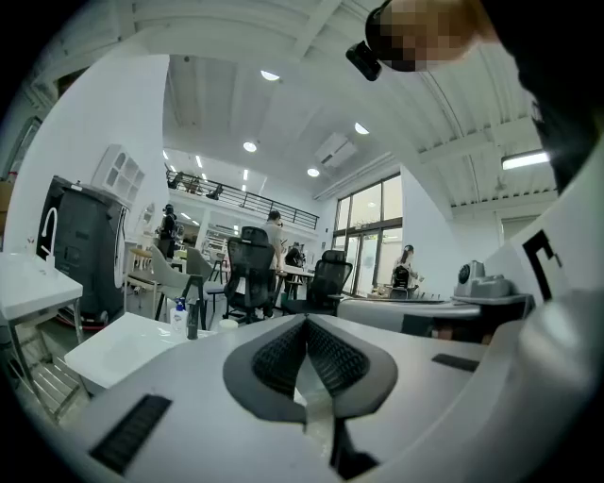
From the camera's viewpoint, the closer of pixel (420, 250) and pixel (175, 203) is pixel (420, 250).
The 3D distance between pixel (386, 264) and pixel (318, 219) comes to 3.9 metres.
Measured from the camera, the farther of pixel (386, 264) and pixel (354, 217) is pixel (354, 217).
